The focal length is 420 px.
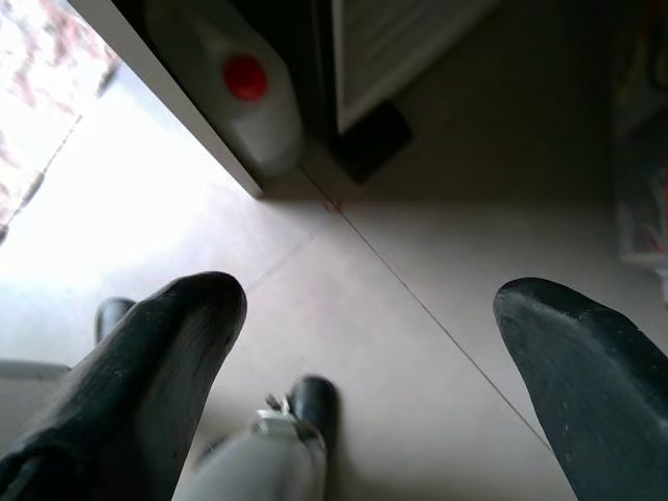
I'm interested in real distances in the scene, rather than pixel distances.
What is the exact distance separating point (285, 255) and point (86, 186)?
0.35 meters

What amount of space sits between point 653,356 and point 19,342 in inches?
32.67

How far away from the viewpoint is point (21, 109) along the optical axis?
2.340 ft

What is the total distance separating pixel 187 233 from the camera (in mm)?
671

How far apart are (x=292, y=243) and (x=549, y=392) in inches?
23.35

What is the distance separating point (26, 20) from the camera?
2.385 feet

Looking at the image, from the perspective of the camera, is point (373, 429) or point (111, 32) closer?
point (111, 32)

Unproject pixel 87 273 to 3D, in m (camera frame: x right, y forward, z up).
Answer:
(-0.397, 0.675, -0.042)

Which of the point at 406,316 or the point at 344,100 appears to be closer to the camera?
the point at 344,100

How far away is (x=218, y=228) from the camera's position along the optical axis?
67.0 cm

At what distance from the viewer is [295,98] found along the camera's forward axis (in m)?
0.53

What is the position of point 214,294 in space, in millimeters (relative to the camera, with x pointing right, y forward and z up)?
(-25, 88, -10)

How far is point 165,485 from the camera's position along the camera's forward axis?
0.07 meters

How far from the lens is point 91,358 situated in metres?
0.06

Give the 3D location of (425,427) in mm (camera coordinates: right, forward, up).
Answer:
(135, 626, -267)

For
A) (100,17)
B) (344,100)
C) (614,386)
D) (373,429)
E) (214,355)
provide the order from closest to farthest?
1. (614,386)
2. (214,355)
3. (100,17)
4. (344,100)
5. (373,429)

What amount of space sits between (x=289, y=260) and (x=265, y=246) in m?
0.04

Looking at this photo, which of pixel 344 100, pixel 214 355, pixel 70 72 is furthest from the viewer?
pixel 70 72

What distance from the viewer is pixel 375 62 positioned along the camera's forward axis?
53.7cm

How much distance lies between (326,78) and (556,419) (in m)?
0.44

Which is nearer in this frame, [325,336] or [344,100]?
[344,100]

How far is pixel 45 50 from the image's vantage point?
72.0 centimetres

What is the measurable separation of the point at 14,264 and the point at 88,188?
17.2cm
